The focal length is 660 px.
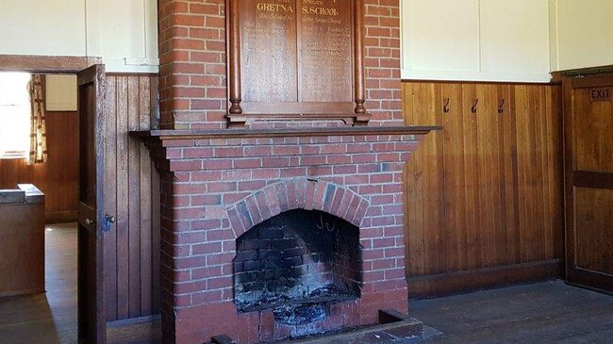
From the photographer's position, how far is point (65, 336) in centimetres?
461

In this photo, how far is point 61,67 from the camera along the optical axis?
4.07 meters

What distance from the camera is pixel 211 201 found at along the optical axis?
161 inches

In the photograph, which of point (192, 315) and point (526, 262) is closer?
point (192, 315)

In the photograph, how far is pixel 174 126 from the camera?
3.99 m

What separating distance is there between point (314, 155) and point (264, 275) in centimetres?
98

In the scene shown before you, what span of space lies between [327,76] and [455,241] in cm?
197

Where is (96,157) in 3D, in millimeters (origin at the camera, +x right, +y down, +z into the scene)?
(-1099, -74, 3467)

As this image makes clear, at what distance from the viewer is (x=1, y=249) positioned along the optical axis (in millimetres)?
5990

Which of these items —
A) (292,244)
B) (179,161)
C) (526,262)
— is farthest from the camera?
(526,262)

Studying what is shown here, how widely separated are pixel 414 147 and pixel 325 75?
825 mm

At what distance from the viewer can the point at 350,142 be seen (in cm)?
441

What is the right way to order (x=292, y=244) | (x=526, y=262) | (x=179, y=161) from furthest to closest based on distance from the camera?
(x=526, y=262)
(x=292, y=244)
(x=179, y=161)

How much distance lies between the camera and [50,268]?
719 centimetres

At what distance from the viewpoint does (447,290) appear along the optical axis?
544 cm

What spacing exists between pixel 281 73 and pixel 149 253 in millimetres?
1475

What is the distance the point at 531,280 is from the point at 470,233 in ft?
2.60

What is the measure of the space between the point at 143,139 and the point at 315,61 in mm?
1226

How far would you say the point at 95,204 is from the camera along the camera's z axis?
350 cm

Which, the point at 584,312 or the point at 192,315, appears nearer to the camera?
the point at 192,315

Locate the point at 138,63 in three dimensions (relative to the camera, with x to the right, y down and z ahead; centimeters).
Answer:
(-109, -70, 427)

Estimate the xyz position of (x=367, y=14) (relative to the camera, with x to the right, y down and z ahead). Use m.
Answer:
(0.42, -1.08, 4.52)

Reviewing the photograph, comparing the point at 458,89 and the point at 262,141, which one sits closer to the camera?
the point at 262,141
